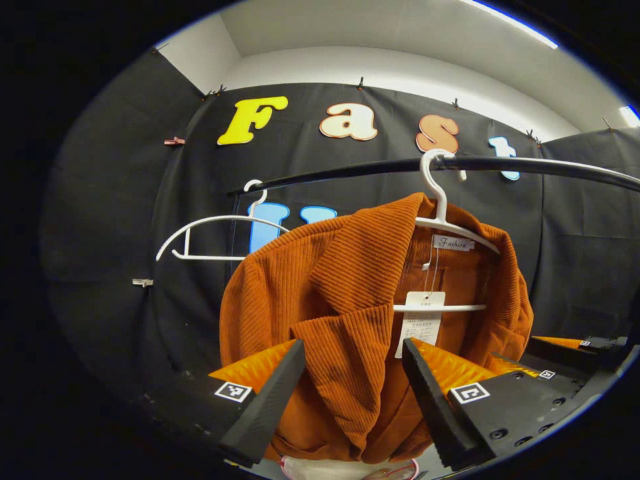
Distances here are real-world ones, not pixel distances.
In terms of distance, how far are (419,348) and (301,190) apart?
721mm

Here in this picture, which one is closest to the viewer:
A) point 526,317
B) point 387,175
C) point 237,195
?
point 526,317

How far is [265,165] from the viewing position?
0.788m

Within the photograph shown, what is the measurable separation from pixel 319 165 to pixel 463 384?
0.809 m

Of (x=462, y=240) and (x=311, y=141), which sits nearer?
(x=462, y=240)

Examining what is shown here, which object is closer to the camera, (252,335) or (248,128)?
(252,335)

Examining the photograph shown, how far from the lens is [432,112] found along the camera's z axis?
731mm

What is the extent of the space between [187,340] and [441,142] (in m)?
1.543

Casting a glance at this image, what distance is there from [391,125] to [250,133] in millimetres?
614

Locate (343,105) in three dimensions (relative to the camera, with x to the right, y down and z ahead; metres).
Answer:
(0.073, -0.695, 0.783)

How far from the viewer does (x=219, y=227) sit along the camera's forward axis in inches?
31.26

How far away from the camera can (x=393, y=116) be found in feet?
2.479

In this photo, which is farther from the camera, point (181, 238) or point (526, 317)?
point (181, 238)

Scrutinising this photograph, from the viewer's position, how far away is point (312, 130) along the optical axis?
779 millimetres

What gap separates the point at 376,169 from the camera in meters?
0.246

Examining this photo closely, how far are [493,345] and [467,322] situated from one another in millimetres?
49

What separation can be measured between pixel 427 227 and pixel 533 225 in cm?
88.9

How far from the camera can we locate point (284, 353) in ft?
0.408

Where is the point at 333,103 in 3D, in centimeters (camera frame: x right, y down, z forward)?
(3.1, -70.6, 78.8)

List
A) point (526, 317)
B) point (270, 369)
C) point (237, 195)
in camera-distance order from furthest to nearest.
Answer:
1. point (237, 195)
2. point (526, 317)
3. point (270, 369)

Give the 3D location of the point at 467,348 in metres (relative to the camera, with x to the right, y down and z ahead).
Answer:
(0.173, 0.153, 0.181)

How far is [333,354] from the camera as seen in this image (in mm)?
159

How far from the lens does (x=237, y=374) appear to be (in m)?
0.090
